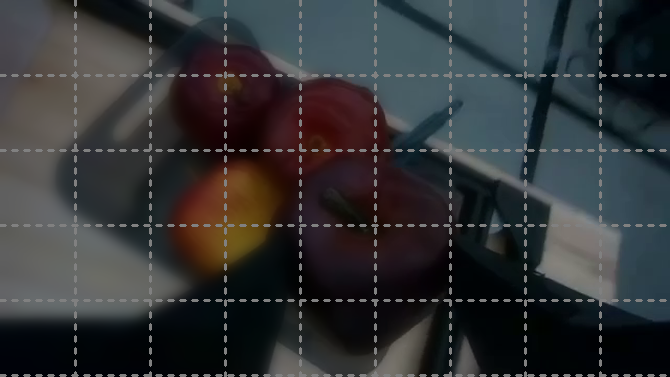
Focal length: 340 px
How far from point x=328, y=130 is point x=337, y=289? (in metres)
0.096
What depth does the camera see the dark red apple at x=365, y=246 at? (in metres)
0.099
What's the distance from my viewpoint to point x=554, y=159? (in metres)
1.468
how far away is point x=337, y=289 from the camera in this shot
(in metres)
0.095
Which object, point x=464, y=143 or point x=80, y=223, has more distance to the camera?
point x=464, y=143
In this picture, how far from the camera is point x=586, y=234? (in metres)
0.347
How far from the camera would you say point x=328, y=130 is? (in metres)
0.171
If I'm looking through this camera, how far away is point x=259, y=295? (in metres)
0.076
